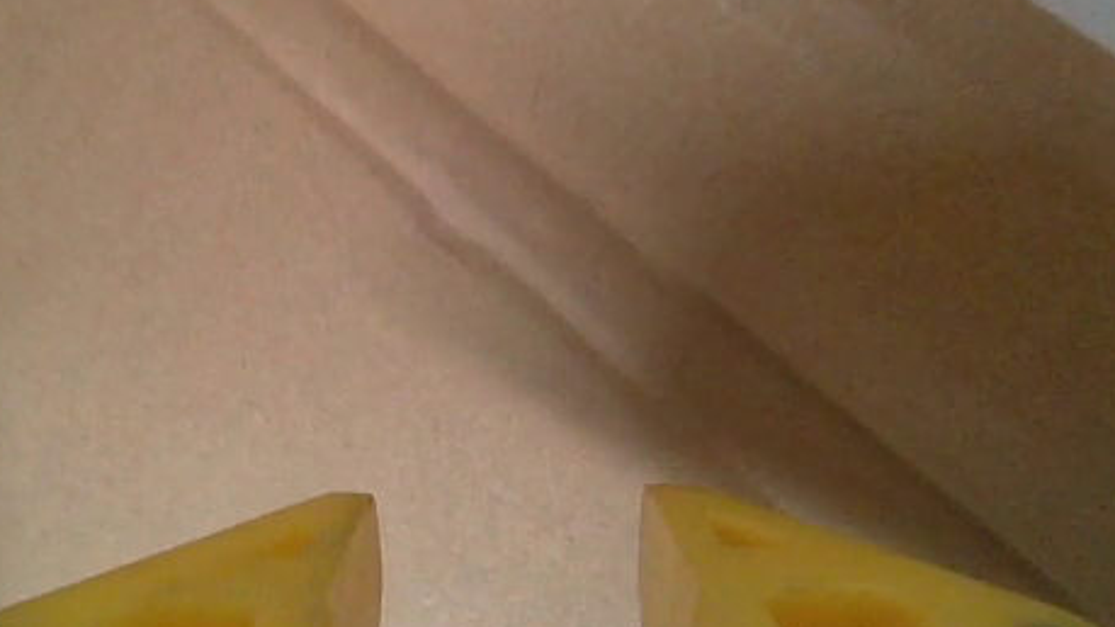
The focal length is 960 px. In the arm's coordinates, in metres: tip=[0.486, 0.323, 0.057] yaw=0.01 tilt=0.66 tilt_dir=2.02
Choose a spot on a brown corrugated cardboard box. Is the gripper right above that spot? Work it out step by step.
Brown corrugated cardboard box: pixel (319, 91)
Where the gripper would land: (598, 472)
Offset right in the picture ≈ -0.041 m
Offset up in the picture ≈ 0.056 m
Picture right, in the arm's axes = (cos(yaw), sin(yaw)) = (cos(0.01), sin(0.01)) = (1.000, 0.010)
Picture up, in the arm's axes = (-sin(yaw), cos(yaw)) = (-0.010, 1.000)
Move = offset right × picture right + offset up × picture up = -0.041 × (1.000, 0.010) + 0.056 × (-0.010, 1.000) = (-0.042, 0.056) m
New position = tip + move = (0.486, 0.323) + (-0.042, 0.056) = (0.444, 0.379) m
Distance to move = √((-0.042)² + 0.056²) = 0.070 m
Lined up (within 0.02 m)? 0.070 ≥ 0.02, so no
